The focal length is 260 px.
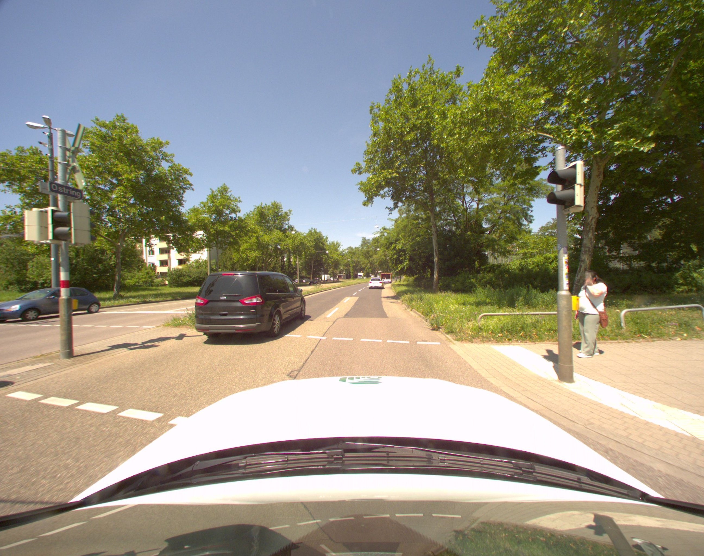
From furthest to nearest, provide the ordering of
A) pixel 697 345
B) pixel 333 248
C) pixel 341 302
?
pixel 333 248 > pixel 341 302 > pixel 697 345

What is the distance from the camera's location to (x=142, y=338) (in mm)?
6332

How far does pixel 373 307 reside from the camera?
12.6 metres

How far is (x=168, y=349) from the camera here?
542 cm

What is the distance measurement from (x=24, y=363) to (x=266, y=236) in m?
38.8

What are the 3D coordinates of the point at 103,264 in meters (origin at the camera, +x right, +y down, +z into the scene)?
(-31.67, -1.53, 32.86)

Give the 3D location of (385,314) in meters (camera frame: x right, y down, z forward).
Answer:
(1.10, 1.45, 10.22)

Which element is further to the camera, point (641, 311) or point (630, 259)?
point (630, 259)

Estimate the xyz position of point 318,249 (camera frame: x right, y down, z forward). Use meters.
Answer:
(-9.83, -6.78, 67.05)

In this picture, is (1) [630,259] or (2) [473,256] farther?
(2) [473,256]

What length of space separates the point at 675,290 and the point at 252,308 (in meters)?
16.2

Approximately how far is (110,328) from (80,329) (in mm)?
1116

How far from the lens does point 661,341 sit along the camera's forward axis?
5.01 meters

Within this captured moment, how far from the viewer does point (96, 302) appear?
13.7 metres

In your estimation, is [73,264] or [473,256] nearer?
[473,256]

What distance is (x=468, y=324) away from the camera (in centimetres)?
624

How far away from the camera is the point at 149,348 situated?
5.44m

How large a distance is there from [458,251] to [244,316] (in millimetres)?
19626

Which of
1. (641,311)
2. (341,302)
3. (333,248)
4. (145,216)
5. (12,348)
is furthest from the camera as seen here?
(333,248)

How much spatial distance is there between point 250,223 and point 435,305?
94.3 feet

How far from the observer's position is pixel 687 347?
181 inches

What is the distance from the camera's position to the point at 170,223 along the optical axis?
26.4m

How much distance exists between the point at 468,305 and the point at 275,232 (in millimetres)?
41980
